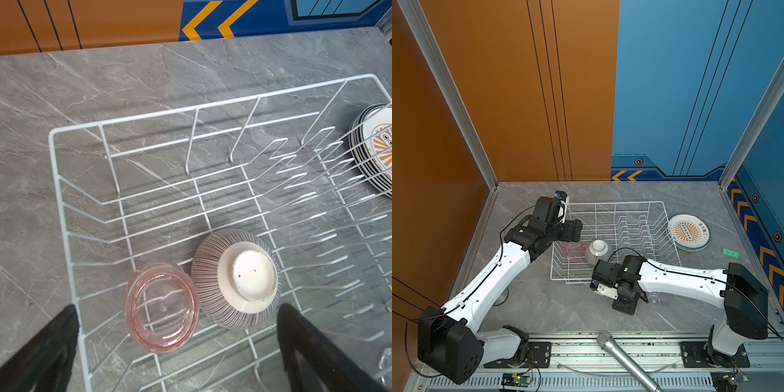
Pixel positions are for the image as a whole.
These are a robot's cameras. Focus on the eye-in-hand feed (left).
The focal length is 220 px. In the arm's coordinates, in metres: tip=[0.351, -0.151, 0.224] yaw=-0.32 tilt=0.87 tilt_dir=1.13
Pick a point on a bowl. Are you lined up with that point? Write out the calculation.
Bowl: at (236, 277)
Spot straight below the gripper: (153, 301)
Error right in the image ~ 0.082 m
Error up in the image ~ 0.022 m
Image right, in the arm's axes = (cos(yaw), sin(yaw)) = (cos(-0.32), sin(-0.32)) = (0.949, -0.315)
Image up, in the arm's axes = (-sin(yaw), cos(yaw)) = (0.315, 0.949)
Move = error right * image right + error up * image up = 0.082 * (0.949, -0.315) + 0.022 * (0.315, 0.949) = (0.085, -0.005) m
New position = tip + move = (0.351, -0.151) + (0.085, -0.005) = (0.436, -0.156) m
Distance to move = sqrt(0.085**2 + (-0.005)**2) = 0.085 m
Lined up (within 0.02 m)? 0.085 >= 0.02, so no
